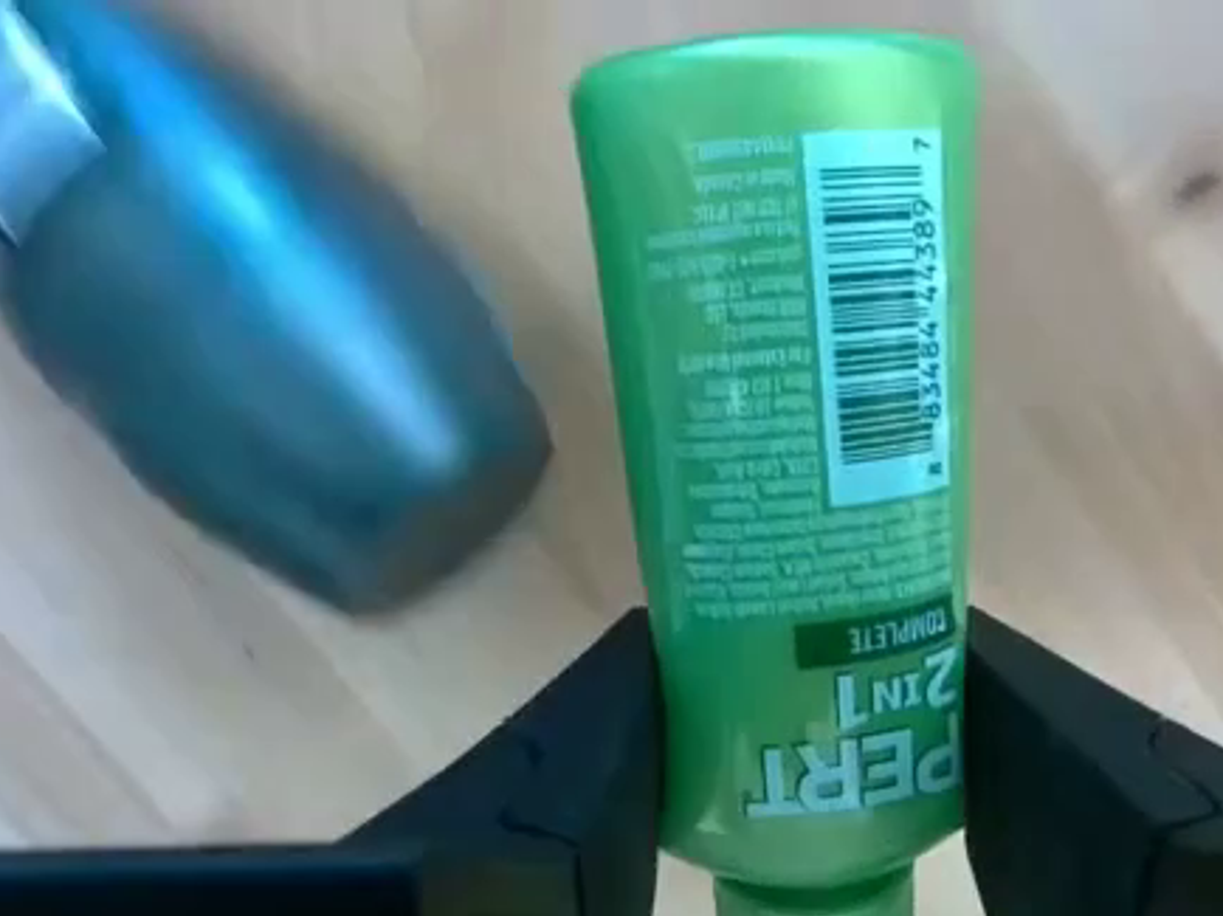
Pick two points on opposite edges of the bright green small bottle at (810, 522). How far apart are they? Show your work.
Physical span ≈ 3.2 cm
Endpoints: (635, 522), (967, 522)
Apparent span = 967 - 635 = 332 px
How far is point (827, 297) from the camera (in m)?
0.077
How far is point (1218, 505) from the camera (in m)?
0.130
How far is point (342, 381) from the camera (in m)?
0.114
